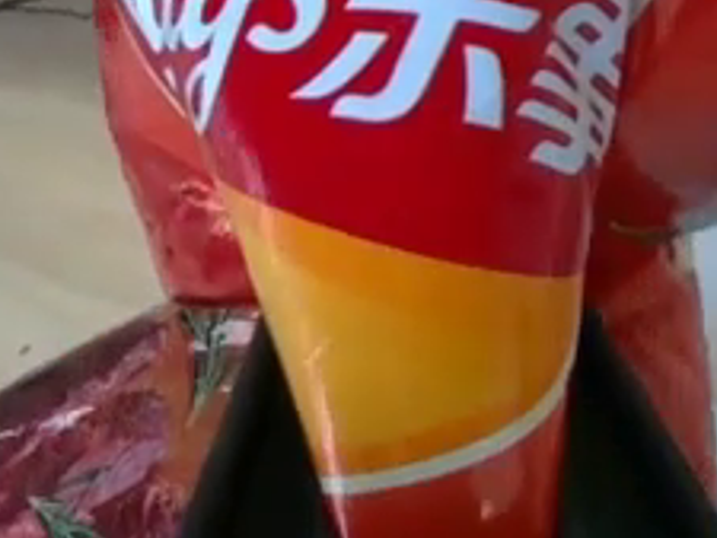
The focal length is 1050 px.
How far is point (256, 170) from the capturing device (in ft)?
0.254

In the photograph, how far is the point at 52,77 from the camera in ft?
2.288

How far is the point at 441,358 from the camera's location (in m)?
0.075

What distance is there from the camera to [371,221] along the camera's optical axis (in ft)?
0.243

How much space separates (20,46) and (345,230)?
0.734 metres

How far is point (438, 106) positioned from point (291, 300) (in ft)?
0.057

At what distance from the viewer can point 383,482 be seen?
76 mm

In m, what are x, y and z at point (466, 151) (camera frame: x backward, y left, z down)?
(-0.073, -0.007, -0.008)

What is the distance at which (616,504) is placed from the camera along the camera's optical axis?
0.086m

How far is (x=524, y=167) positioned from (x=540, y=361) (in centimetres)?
1.4

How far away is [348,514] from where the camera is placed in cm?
7.7

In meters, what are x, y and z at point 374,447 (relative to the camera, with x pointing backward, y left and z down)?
(-0.076, -0.001, 0.013)

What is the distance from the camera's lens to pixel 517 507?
77 millimetres

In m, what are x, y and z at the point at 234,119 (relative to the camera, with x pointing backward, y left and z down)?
(-0.078, 0.009, -0.011)

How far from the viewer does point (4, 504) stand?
0.383 ft
